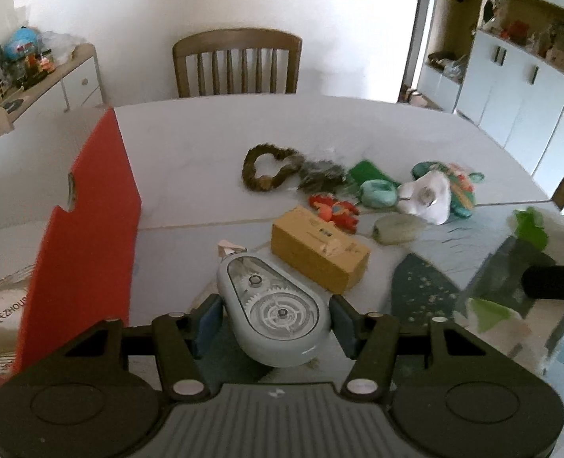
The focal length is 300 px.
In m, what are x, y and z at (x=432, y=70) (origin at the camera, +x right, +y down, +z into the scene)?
(1.447, -1.514, 2.265)

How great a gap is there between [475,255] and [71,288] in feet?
1.064

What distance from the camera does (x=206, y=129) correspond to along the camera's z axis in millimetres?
372

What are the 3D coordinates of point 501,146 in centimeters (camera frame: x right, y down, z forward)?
(166.9, -62.8, 172.7)

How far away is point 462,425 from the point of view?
0.135 feet

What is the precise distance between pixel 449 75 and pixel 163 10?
240.0 centimetres

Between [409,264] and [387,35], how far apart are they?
1.165 metres

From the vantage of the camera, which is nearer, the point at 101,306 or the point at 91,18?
the point at 101,306

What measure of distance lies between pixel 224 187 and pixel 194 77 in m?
0.846

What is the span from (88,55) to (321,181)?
3.414 feet

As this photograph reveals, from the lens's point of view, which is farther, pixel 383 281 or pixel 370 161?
pixel 370 161

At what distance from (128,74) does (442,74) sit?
253.4 centimetres

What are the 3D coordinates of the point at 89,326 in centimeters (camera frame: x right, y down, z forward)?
(-10.1, 5.1, 12.6)

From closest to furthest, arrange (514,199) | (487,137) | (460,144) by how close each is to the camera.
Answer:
(514,199) < (460,144) < (487,137)

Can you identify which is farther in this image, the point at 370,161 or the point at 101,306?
the point at 370,161

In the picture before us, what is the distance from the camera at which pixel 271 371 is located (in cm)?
17.3

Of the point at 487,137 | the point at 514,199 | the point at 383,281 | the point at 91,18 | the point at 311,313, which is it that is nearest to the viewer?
the point at 311,313

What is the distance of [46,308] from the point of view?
9.1 cm

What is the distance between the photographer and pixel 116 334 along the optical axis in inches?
3.09

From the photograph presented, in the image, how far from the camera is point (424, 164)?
0.953 feet

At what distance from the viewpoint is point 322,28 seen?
0.937 m

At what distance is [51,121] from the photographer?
0.182 m

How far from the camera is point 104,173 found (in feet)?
0.577
